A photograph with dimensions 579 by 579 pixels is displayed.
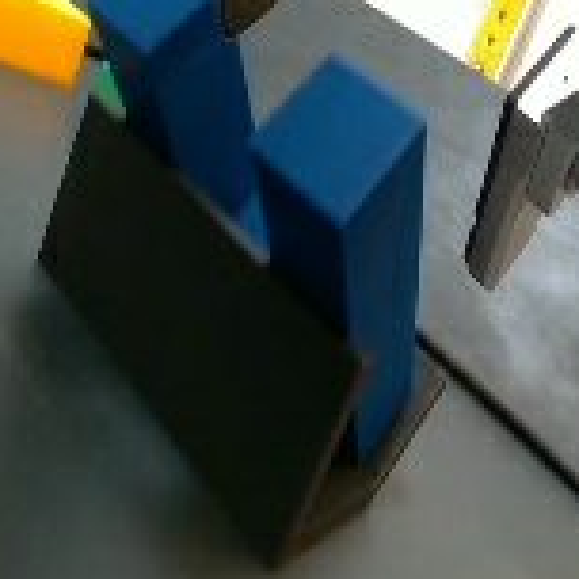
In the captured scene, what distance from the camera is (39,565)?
0.406 feet

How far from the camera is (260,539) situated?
0.159 meters

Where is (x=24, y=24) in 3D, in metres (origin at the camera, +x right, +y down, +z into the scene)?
(-0.161, -0.121, 0.362)

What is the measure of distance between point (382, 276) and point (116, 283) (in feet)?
0.286

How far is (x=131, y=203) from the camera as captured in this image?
0.614 ft

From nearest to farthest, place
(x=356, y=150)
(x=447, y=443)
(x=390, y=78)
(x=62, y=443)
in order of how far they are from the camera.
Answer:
(x=356, y=150)
(x=62, y=443)
(x=447, y=443)
(x=390, y=78)

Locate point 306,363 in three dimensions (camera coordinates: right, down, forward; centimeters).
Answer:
(0.5, 1.4, 15.3)

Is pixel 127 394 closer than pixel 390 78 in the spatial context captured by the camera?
Yes

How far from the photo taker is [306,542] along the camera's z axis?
0.557ft

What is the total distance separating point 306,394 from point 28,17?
0.302 m

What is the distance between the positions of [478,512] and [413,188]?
144mm

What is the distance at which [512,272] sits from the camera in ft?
1.289

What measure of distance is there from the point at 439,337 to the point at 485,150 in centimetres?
13.6

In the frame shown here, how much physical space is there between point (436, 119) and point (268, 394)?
13.91 inches

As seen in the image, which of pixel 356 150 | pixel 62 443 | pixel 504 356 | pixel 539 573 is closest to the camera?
pixel 356 150

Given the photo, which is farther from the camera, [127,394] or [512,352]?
[512,352]

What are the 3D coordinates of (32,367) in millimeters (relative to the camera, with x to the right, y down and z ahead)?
(-70, 16, 168)

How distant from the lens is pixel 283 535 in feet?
0.512

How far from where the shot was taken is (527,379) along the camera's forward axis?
35.7cm

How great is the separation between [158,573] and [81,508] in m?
0.021

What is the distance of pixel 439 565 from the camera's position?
202mm

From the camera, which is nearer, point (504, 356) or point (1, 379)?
point (1, 379)

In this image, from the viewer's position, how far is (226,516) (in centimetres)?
16.4
